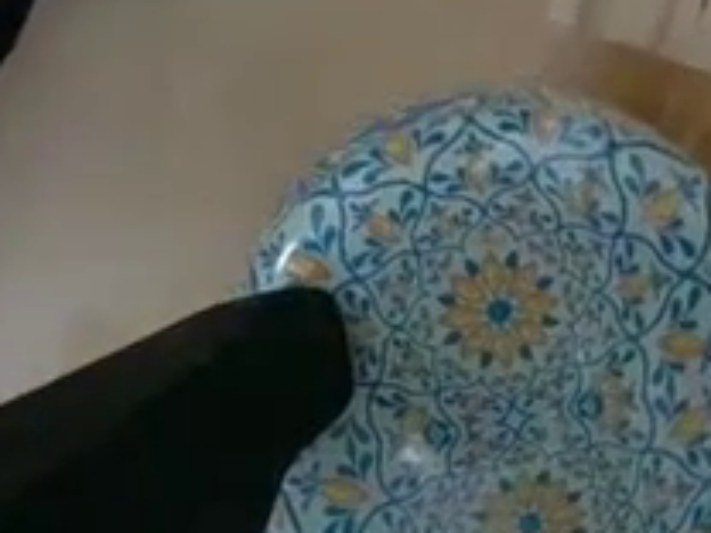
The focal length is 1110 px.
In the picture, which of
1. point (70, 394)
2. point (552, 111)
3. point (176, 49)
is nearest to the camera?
point (70, 394)

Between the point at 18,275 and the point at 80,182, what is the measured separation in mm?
14

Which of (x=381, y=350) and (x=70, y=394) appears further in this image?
(x=381, y=350)

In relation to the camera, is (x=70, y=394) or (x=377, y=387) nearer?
(x=70, y=394)

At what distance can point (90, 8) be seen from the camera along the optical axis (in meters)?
0.139

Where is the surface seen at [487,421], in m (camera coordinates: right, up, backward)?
(0.014, -0.016, -0.118)

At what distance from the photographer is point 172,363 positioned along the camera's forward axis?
9.4 cm

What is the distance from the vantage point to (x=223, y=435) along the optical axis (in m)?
0.097

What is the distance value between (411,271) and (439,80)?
0.035 meters

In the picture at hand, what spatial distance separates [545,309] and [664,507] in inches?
1.03

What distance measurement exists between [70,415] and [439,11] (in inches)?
2.91

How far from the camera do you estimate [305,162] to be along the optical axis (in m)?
0.144

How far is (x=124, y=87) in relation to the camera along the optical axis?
0.464 ft

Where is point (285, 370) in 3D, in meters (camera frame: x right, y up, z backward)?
(-0.006, -0.009, -0.109)

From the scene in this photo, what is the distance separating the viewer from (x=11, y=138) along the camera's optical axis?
143 millimetres

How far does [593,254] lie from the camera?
0.112m

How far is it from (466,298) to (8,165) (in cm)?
6.1

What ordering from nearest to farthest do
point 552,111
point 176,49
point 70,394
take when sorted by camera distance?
point 70,394 → point 552,111 → point 176,49

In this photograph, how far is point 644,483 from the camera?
0.387ft

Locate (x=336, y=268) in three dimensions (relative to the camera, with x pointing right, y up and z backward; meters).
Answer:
(-0.001, 0.000, -0.117)

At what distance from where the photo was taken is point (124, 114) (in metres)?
0.142

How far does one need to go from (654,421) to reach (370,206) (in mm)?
37
